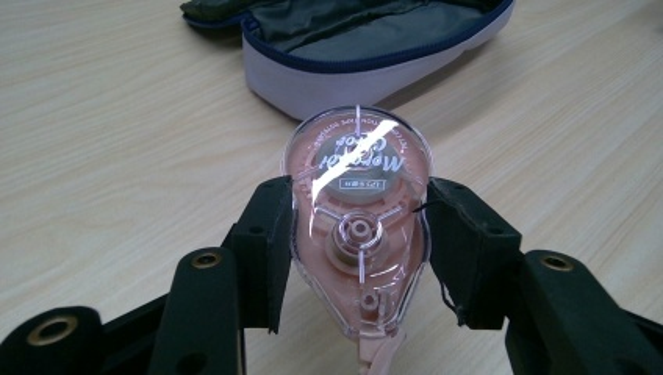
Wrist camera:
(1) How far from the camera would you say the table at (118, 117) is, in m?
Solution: 0.223 m.
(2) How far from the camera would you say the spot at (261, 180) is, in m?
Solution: 0.191 m.
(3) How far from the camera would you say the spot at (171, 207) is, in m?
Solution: 0.178 m.
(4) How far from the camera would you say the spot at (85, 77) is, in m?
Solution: 0.250 m.
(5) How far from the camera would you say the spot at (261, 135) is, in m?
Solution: 0.214 m.
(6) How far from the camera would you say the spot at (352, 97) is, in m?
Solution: 0.195 m.
